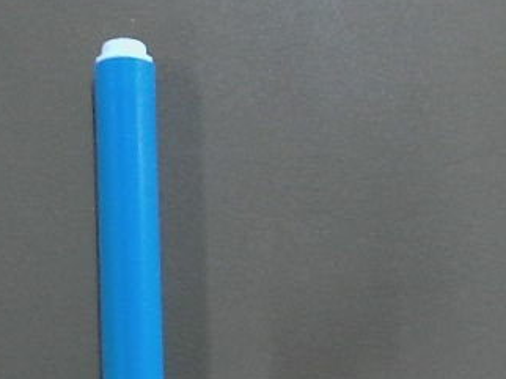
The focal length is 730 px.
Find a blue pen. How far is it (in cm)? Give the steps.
Location: (123, 71)
Opposite edges: (101, 300), (159, 298)
Apparent size = sqrt((159 - 101)^2 + (300 - 298)^2) = 58 px
Physical size: about 1.5 cm
Distance = focal length * physical size / apparent size = 730 * 1.5 / 58 = 18.9 cm
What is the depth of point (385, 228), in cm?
19.7
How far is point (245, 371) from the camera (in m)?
0.193
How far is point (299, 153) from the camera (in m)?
0.199
